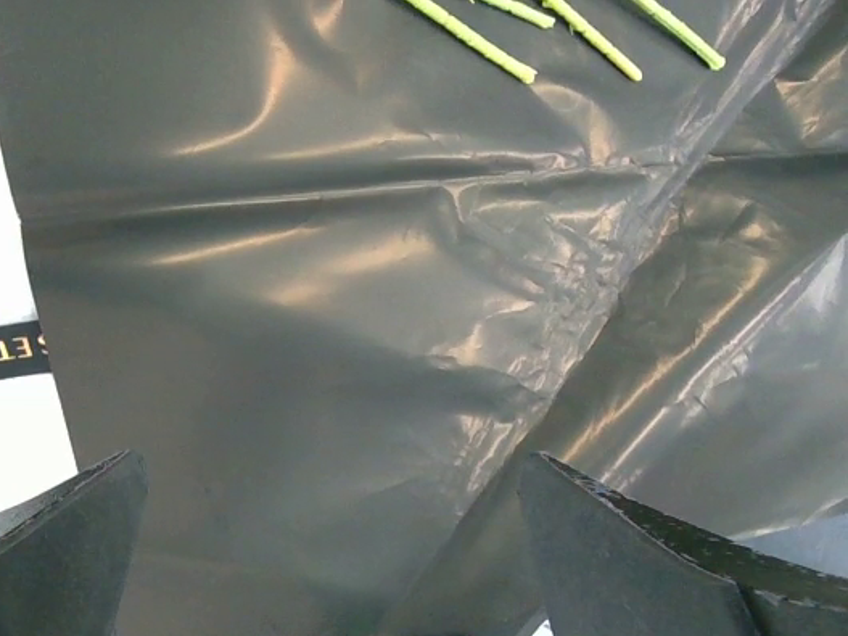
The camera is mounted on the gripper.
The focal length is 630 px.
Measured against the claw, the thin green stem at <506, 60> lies right.
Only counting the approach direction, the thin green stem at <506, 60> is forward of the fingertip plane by 21.1 centimeters.
